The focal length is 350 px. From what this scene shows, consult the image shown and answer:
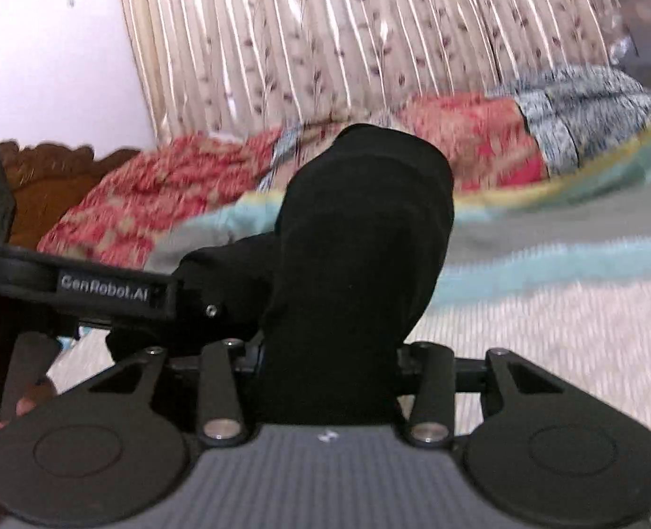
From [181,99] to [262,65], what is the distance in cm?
42.4

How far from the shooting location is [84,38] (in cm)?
102.7

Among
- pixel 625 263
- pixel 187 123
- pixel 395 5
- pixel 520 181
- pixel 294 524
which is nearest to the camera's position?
pixel 294 524

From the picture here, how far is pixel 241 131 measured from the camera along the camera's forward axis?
1.374m

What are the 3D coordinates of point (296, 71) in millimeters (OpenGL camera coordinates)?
(-109, 729, -1190)

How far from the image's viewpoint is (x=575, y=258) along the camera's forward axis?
36.8 cm

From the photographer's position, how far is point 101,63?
44.94 inches

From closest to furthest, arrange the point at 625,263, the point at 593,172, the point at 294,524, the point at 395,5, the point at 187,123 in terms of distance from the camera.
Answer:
the point at 294,524
the point at 625,263
the point at 593,172
the point at 395,5
the point at 187,123

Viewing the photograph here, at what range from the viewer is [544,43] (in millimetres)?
871

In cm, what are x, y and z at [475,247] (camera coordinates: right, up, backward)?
(22.3, 2.3, -48.8)

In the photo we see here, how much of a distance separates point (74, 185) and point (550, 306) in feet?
4.474

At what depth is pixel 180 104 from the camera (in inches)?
53.87

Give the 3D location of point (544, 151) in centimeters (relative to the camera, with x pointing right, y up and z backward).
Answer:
(41.0, 20.5, -53.8)

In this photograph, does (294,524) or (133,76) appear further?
(133,76)

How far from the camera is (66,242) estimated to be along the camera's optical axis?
0.837 metres

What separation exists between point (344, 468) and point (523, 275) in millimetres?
425

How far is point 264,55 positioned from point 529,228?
119.4cm

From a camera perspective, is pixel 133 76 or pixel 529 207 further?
pixel 133 76

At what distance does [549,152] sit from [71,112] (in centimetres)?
160.1

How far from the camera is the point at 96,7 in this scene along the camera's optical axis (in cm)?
103.8

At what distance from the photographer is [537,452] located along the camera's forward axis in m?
0.046

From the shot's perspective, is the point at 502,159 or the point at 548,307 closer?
the point at 548,307

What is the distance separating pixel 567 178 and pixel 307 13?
1.097 meters
